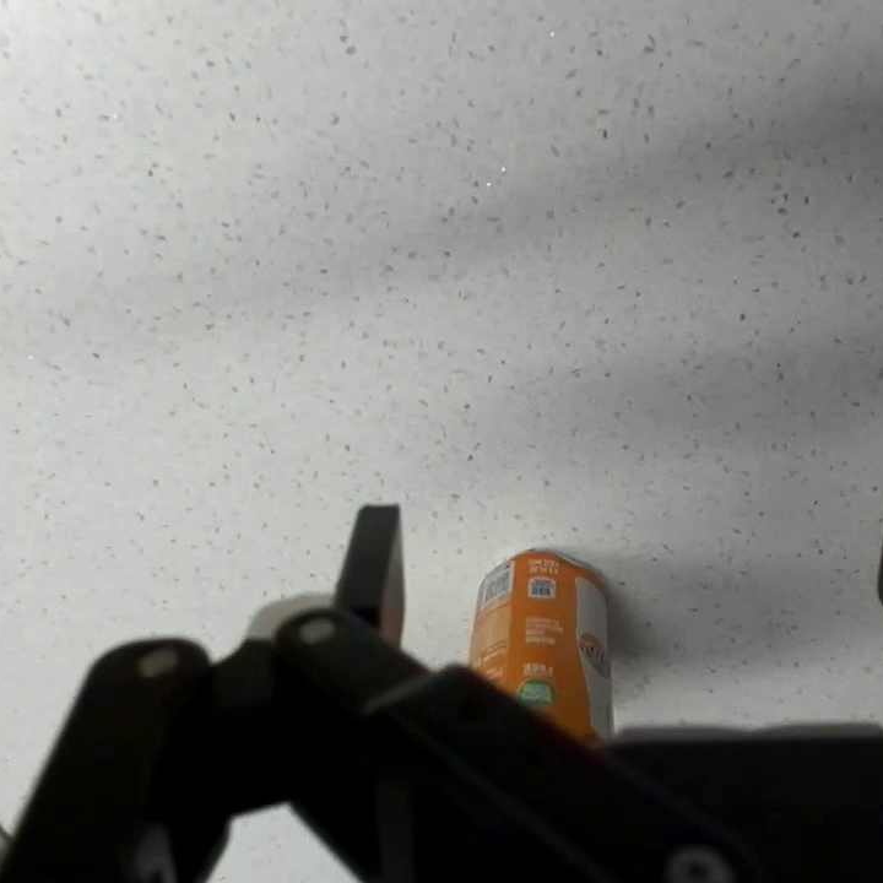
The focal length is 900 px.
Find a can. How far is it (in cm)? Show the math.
Location: (541, 621)
Opposite edges: (469, 649), (608, 644)
Size in the image = sqrt((608 - 469)^2 + (649 - 644)^2) = 139 px
Physical size: about 5.3 cm
Distance = focal length * physical size / size in the image = 900 * 5.3 / 139 = 34.3 cm
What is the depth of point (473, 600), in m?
0.402
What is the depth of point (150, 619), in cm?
42.3
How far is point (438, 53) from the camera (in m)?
0.299
